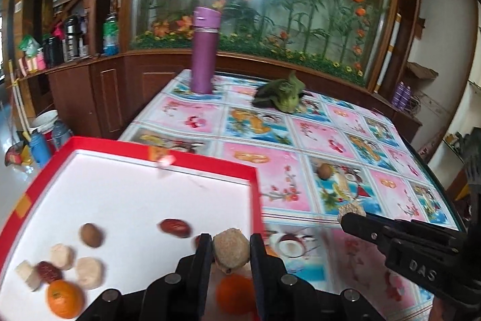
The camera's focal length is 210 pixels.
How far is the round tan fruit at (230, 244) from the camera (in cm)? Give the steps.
True span ≈ 2.3 cm
Opposite edges: (224, 230), (239, 267)
Apparent span = √((239 − 224)² + (267 − 230)²) = 40 px
Depth = focal length × true span ÷ apparent span = 210 × 2.3 ÷ 40 = 12.1 cm
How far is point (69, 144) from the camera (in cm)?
21.8
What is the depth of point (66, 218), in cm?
17.1
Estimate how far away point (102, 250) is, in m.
0.16
